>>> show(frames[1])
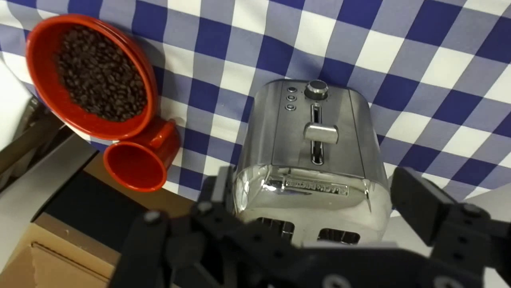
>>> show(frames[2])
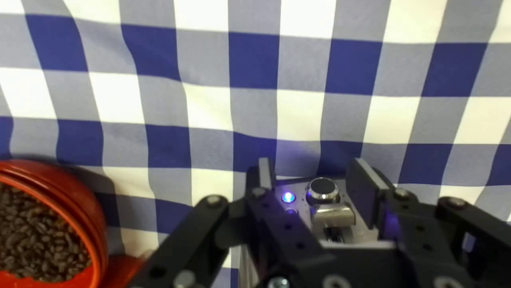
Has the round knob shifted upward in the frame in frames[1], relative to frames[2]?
yes

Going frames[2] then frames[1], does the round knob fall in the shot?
no

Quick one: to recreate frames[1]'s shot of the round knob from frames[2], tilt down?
yes

